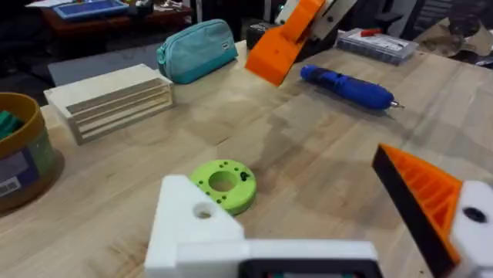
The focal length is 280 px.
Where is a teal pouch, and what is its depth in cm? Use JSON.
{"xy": [197, 50], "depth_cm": 63.1}
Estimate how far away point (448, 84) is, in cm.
67.3
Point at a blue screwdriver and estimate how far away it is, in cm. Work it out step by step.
Pixel: (365, 93)
Endpoints: (300, 74), (402, 106)
Span in pixels = sqrt((402 - 300)^2 + (106 - 74)^2) = 107 px
Real span ≈ 22.1 cm
Depth = focal length * real span / span in pixels = 280 * 22.1 / 107 = 57.8 cm
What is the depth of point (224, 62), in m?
0.702
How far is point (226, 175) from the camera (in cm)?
38.6
